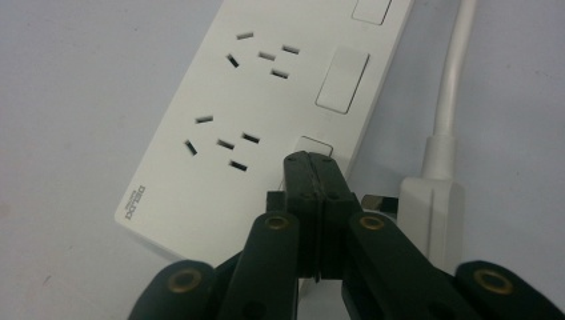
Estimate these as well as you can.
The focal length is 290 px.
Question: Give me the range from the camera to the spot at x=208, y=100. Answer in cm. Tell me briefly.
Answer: I'd say 13.0 cm.

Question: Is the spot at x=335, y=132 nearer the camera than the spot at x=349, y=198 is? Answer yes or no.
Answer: No.

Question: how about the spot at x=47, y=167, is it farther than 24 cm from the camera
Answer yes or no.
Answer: No.

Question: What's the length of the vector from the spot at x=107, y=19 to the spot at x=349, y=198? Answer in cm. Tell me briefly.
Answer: About 19.9 cm apart.

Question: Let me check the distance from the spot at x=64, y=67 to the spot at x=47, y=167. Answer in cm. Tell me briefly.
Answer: Looks like 6.5 cm.

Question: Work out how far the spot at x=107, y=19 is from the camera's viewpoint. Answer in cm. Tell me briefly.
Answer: Depth: 18.6 cm.

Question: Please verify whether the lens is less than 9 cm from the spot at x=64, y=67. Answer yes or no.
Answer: No.

